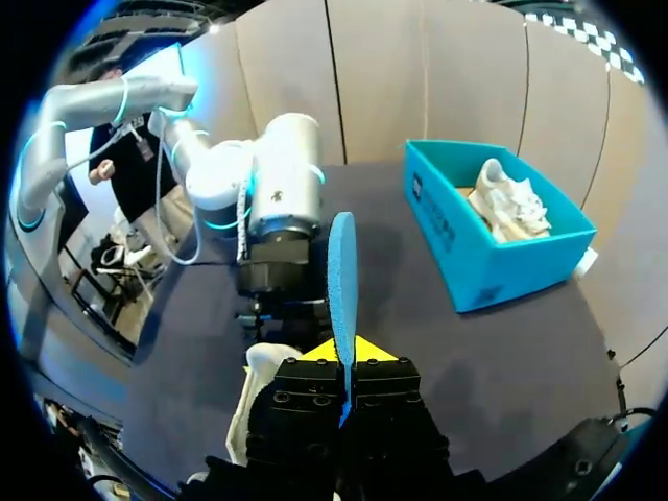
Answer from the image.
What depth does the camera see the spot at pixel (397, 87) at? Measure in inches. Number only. 44.6
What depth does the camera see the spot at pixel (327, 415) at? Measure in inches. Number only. 2.5
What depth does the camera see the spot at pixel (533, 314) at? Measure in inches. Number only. 10.5
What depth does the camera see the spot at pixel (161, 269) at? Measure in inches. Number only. 45.1
